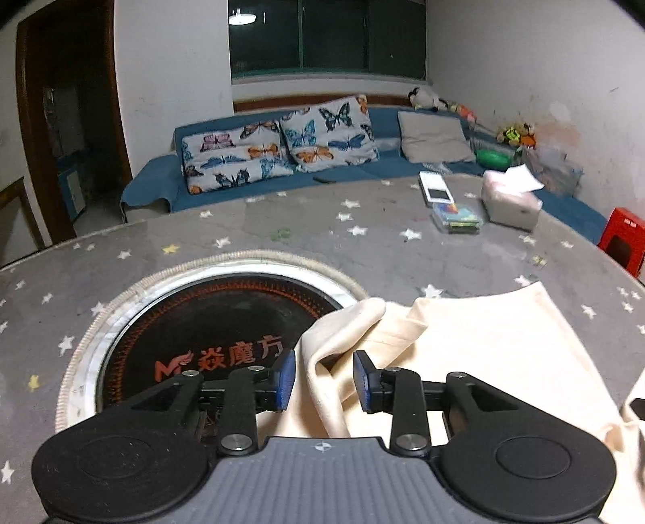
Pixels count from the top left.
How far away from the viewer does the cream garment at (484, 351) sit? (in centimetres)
21.4

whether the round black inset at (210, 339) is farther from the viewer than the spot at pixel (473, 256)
nope

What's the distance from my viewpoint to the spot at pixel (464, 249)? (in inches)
13.8

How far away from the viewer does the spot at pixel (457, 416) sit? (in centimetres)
7.7

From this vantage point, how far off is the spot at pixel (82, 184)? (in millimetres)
2405

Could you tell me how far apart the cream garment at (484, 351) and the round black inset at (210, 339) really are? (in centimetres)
23.3

